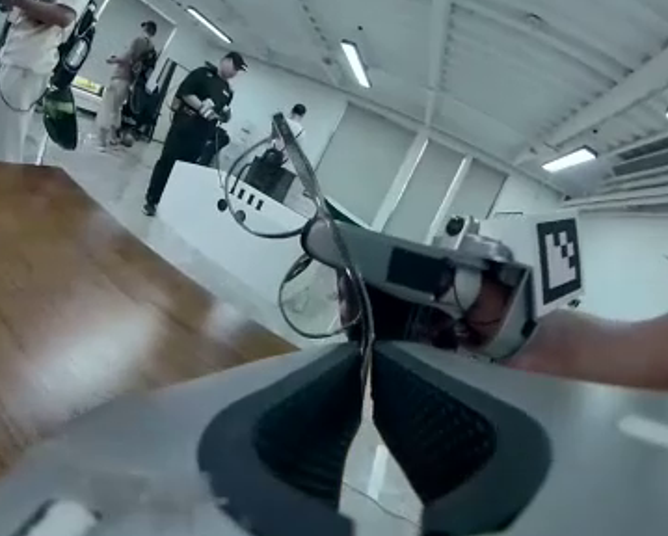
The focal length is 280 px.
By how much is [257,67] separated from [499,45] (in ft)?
12.810

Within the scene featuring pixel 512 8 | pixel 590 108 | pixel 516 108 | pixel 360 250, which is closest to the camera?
pixel 360 250

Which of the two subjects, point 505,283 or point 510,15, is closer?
point 505,283

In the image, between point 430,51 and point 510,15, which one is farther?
point 430,51

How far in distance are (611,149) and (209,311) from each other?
3842 mm

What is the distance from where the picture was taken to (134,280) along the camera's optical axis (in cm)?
49.7

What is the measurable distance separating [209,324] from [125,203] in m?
2.586

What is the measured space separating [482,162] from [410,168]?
1210 millimetres

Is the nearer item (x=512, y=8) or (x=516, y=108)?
(x=512, y=8)

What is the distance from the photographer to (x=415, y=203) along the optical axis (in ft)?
13.926

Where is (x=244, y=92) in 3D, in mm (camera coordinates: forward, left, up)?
(4104, 1612, 2938)

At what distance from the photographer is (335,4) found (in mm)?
2283

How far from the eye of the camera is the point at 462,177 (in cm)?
402.0

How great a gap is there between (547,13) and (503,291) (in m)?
2.548

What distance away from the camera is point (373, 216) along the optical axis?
4.381 m

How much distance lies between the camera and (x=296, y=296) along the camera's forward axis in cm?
236.7

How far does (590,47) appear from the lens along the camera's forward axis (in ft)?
3.983

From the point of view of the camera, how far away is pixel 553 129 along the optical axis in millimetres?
2555

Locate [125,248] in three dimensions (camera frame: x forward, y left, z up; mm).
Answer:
(557, 461, 23)

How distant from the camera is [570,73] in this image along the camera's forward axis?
1.604 metres

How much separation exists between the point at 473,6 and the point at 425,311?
271.9 centimetres

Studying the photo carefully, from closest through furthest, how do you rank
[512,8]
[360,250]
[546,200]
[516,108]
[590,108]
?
[360,250]
[512,8]
[590,108]
[516,108]
[546,200]

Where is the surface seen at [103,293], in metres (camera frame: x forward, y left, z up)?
(0.420, 0.389, -0.061)
